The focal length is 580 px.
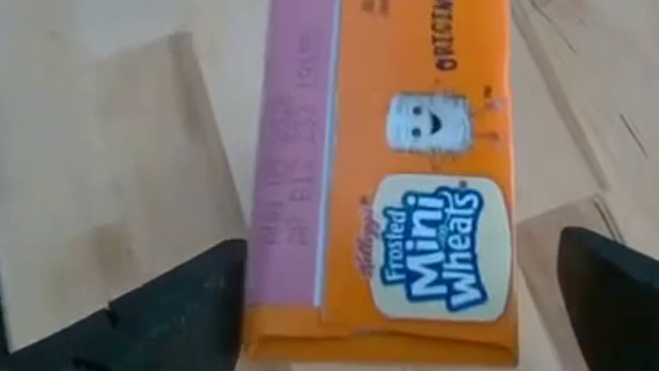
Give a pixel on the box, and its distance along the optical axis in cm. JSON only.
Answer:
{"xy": [386, 162], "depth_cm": 9.3}

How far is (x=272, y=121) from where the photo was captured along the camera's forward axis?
0.097m

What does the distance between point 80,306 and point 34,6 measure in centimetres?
12.9

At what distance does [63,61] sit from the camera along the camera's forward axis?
239mm

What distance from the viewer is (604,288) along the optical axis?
0.088 m

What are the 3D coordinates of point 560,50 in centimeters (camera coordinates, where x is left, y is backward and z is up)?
(-9.2, -22.3, 5.4)

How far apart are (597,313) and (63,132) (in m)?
0.210

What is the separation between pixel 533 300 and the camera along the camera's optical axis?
0.206m

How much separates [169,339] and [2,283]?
182 millimetres

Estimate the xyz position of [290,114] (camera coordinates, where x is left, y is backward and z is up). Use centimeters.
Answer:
(0.6, -9.7, 1.2)

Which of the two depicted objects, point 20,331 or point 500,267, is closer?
point 500,267

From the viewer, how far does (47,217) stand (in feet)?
0.741

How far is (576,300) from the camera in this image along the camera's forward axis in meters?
0.099

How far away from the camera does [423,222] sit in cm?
9.1

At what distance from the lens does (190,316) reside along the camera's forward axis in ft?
0.261

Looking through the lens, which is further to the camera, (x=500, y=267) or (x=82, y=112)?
(x=82, y=112)

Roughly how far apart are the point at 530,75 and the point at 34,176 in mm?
199
